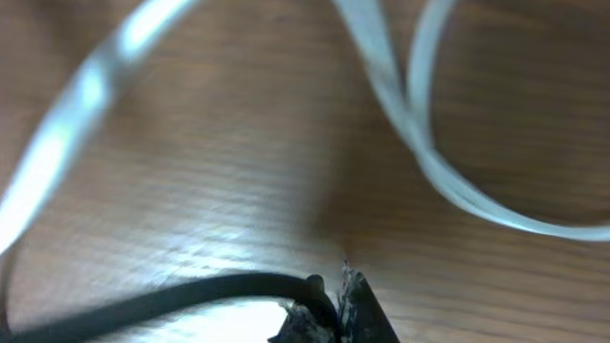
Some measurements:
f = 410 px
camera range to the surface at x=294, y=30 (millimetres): 131
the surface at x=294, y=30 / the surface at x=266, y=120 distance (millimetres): 31
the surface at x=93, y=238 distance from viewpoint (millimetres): 138
